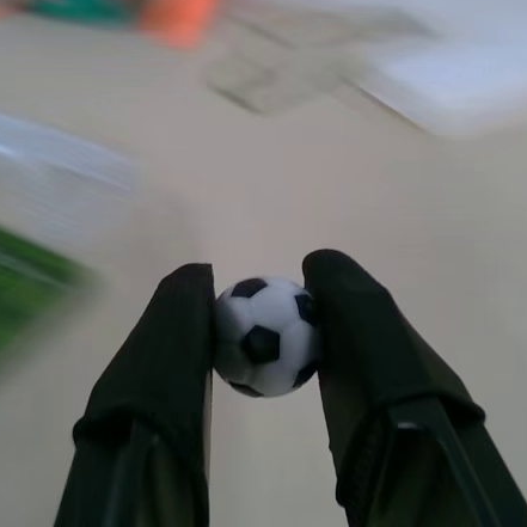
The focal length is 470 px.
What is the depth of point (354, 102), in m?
0.40
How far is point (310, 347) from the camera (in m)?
0.08
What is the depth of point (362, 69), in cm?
44.5
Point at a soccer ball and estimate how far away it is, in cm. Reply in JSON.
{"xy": [268, 336], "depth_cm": 7.6}
